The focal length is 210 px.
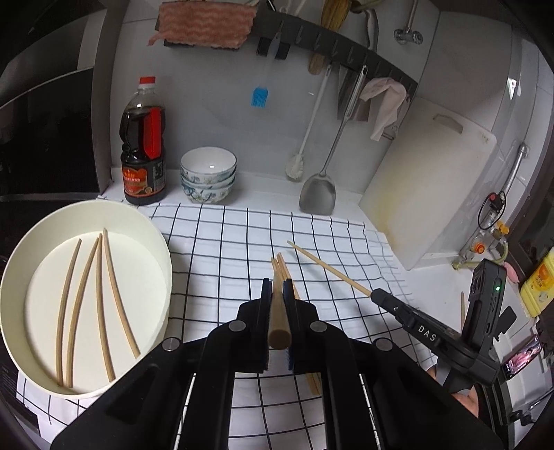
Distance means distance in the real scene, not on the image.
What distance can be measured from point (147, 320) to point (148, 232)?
0.394 feet

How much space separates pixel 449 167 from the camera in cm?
34.1

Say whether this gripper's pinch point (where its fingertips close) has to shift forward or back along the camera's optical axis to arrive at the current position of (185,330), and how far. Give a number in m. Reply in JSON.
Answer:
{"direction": "forward", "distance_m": 0.105}

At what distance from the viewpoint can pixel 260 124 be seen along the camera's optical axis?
0.44 meters

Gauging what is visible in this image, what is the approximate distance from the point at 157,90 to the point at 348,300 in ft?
1.88

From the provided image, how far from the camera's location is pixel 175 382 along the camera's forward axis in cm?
4.9

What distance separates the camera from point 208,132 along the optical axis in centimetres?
42.4

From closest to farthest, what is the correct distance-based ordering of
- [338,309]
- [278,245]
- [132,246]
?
[132,246] < [338,309] < [278,245]

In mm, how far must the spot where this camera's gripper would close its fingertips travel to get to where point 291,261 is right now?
255

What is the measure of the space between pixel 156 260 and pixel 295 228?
0.28 metres

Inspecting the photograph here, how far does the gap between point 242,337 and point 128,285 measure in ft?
0.81

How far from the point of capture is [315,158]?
51.5cm

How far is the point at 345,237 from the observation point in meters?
0.47

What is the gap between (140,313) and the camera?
210 millimetres

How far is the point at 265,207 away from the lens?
1.611 feet

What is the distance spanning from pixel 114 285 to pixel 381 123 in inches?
22.91

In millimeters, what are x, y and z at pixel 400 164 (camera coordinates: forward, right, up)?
(480, 331, 181)

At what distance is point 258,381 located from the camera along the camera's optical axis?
0.696ft

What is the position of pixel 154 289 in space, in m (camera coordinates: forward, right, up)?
(0.241, -0.163, -0.077)

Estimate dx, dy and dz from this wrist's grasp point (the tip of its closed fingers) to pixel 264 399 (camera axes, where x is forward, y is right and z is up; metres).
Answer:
(0.064, -0.016, -0.166)

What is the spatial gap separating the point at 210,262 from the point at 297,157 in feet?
1.07

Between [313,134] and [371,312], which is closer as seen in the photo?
[371,312]

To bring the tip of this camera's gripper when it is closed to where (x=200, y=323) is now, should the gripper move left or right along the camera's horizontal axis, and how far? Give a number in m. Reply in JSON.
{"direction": "left", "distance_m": 0.101}

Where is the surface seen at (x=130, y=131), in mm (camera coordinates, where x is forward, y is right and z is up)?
(285, -267, 181)

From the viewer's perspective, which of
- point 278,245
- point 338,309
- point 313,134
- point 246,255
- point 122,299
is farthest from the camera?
point 313,134

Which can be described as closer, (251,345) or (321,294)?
(251,345)

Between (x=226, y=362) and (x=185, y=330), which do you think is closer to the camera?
(x=226, y=362)
